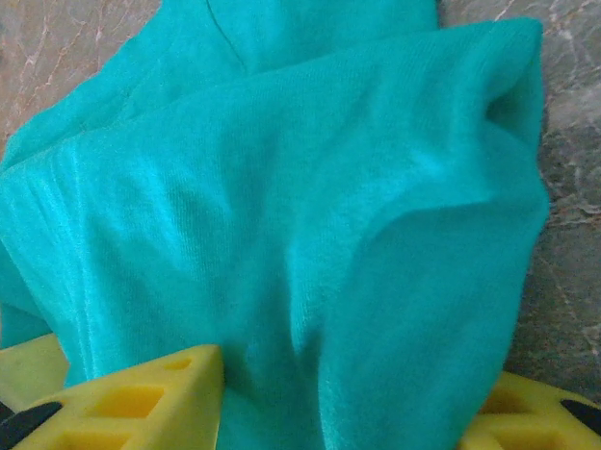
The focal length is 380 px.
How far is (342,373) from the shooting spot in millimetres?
68

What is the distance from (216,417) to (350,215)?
56 mm

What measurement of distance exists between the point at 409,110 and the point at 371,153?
11 millimetres

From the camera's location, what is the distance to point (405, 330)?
6.7 centimetres

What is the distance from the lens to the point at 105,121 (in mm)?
147

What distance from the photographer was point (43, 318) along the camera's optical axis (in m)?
0.17

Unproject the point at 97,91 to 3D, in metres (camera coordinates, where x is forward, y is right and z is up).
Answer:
(0.152, -0.082, 0.054)

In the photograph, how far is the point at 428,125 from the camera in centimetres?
7.3

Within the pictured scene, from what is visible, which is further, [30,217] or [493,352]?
[30,217]

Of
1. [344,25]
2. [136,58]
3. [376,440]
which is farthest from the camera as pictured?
[136,58]

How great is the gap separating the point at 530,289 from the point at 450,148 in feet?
0.11

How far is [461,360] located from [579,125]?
0.157 feet

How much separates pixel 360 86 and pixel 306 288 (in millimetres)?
46

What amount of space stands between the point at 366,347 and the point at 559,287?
4.0 cm

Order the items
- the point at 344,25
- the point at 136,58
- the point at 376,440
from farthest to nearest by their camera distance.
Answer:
the point at 136,58
the point at 344,25
the point at 376,440

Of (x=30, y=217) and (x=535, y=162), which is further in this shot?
(x=30, y=217)

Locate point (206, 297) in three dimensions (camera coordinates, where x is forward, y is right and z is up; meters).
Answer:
(0.101, -0.025, -0.019)

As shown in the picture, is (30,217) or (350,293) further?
(30,217)

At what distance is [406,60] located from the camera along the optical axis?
76 millimetres

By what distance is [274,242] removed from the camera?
9.3 centimetres

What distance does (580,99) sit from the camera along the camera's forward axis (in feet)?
0.22

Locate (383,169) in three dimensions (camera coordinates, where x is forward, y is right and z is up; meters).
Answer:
(0.076, 0.017, 0.011)

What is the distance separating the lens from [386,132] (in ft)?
0.25
